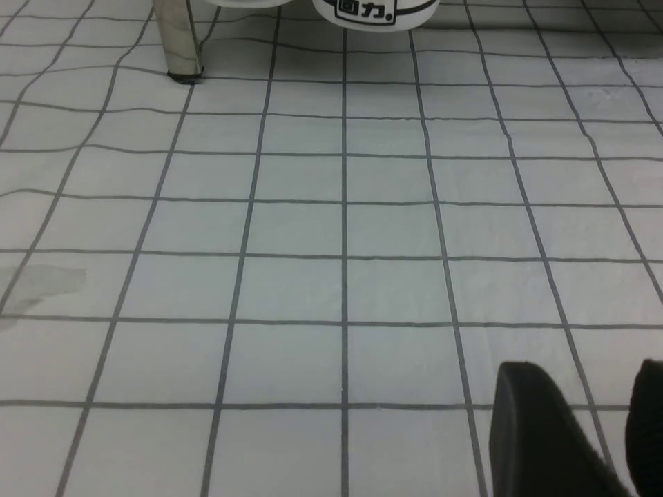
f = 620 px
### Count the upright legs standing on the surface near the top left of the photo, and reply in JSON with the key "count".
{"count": 1}

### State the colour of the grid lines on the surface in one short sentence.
The grid lines are dark grey.

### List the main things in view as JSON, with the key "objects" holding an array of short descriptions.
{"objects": ["pale surface with a grid pattern", "leg with a dark foot", "white rounded object with black markings", "plain white rounded object, partly in view", "black gripper fingers"]}

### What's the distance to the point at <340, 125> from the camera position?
about 34.5 centimeters

